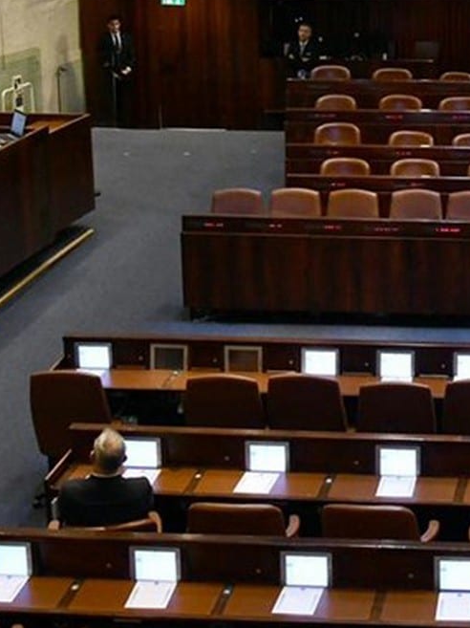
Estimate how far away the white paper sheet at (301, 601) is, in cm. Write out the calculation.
Edges: (272, 612), (325, 590)
Actual size ~ 24.5 cm
Size in the image = sqrt((325 - 272)**2 + (612 - 590)**2) = 57 px
Focal length ~ 1590 px
Depth = focal length * actual size / size in the image = 1590 * 24.5 / 57 = 683.4 cm
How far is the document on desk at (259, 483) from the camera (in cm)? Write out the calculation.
Edges: (232, 491), (279, 474)
Actual size ~ 25.5 cm
Size in the image = sqrt((279 - 232)**2 + (491 - 474)**2) = 50 px
Depth = focal length * actual size / size in the image = 1590 * 25.5 / 50 = 810.9 cm
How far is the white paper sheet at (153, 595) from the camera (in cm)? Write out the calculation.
Edges: (124, 608), (176, 583)
Actual size ~ 24.5 cm
Size in the image = sqrt((176 - 124)**2 + (608 - 583)**2) = 58 px
Depth = focal length * actual size / size in the image = 1590 * 24.5 / 58 = 671.6 cm
